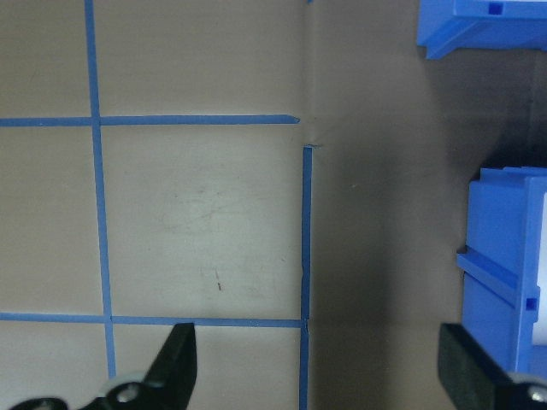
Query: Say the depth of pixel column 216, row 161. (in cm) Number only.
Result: 45.4
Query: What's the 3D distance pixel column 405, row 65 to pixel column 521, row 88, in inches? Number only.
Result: 5.0
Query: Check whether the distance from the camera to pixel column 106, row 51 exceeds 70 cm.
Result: no
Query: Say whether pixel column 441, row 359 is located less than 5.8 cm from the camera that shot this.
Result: no
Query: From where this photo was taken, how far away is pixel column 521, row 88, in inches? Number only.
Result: 16.7
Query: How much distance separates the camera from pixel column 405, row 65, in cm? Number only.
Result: 42.7
